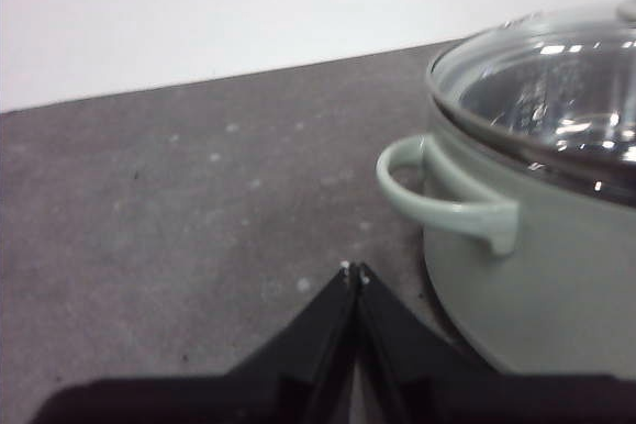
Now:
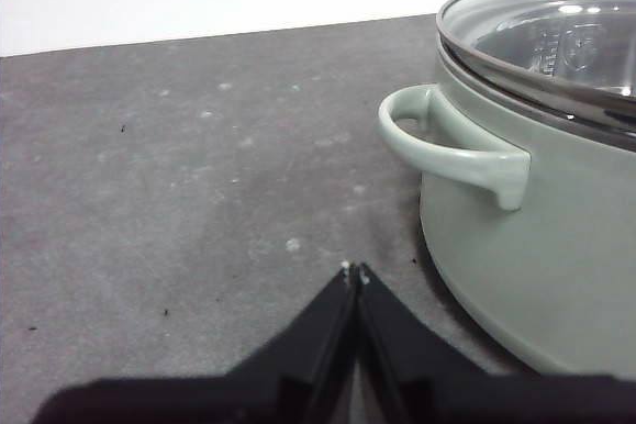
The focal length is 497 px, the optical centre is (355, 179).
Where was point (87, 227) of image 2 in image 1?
[106, 277]
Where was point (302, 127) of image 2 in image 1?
[308, 166]
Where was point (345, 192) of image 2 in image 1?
[352, 230]
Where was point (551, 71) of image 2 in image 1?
[541, 107]
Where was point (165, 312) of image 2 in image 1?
[184, 358]
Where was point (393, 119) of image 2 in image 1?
[390, 172]
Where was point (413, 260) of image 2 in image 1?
[420, 296]
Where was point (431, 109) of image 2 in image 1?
[425, 159]
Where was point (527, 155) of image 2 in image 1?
[516, 205]
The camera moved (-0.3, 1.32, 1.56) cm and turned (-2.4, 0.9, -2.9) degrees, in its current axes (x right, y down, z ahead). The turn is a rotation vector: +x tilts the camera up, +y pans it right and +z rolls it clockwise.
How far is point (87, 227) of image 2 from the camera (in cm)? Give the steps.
Match in image 1: (106, 277)
Lens distortion: small
With the camera's turn undone = (106, 277) rotated by (2.4, -0.9, 2.9) degrees = (94, 243)
Disparity in y = 243 - 227 = 16 px
Pixels from centre = 243 - 179 = 64 px
Depth = (focal length * move down - pixels from centre * move ahead) / disparity = (497 * 1.32 - 64 * 1.56) / 16 = (656.04 - 99.84) / 16 = 556.2 / 16 = 34.8 cm
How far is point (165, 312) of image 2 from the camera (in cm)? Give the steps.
Match in image 1: (184, 358)
Lens distortion: small
With the camera's turn undone = (184, 358) rotated by (2.4, -0.9, 2.9) degrees = (169, 327)
Disparity in y = 327 - 312 = 15 px
Pixels from centre = 327 - 179 = 148 px
Depth = (focal length * move down - pixels from centre * move ahead) / disparity = (497 * 1.32 - 148 * 1.56) / 15 = (656.04 - 230.88) / 15 = 425.16 / 15 = 28.3 cm
